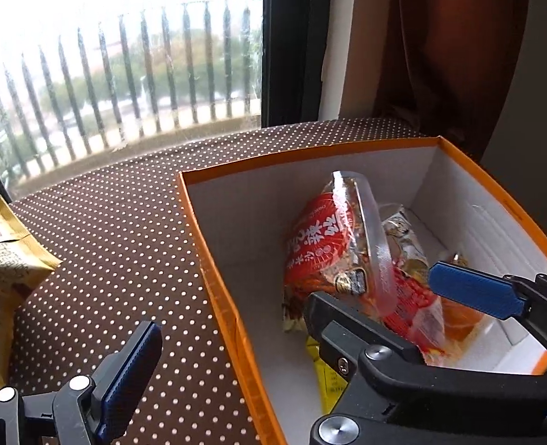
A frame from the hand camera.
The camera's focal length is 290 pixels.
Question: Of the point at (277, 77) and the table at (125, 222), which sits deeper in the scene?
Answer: The point at (277, 77)

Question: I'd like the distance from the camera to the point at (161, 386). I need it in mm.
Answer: 202 mm

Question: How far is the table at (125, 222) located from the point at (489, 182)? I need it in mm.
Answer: 434 mm

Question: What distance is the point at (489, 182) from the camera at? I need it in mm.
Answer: 245 mm

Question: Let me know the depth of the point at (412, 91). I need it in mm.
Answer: 492 mm

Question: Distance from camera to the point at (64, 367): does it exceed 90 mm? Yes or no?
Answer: Yes

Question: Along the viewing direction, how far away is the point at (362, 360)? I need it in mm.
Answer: 78 mm

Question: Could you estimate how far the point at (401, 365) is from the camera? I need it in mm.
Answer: 72 mm

